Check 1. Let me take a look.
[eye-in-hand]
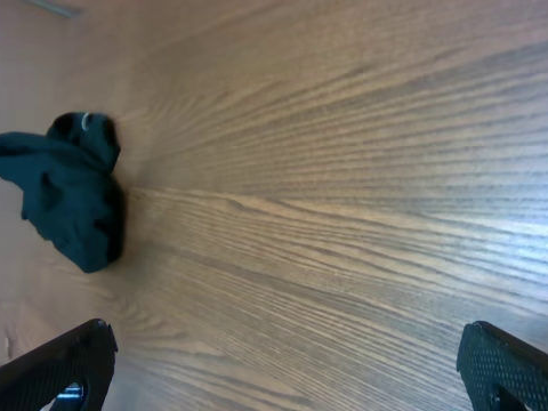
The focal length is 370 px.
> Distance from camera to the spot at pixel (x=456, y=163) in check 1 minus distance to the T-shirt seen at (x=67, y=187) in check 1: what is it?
-31.4 cm.
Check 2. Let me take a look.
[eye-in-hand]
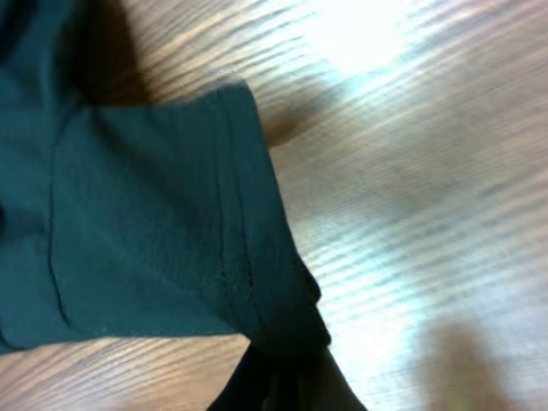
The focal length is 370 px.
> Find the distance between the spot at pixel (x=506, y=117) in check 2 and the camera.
20.5 cm.
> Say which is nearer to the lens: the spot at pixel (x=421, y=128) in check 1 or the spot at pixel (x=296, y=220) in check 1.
The spot at pixel (x=421, y=128) in check 1.
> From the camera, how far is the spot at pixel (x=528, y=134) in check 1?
22.2 cm.
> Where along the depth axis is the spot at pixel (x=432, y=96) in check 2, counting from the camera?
21.2 cm.
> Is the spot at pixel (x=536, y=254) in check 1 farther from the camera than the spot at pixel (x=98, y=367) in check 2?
No.
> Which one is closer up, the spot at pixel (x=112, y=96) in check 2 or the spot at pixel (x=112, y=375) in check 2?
The spot at pixel (x=112, y=96) in check 2.
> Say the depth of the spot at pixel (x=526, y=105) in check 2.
20.0 cm.
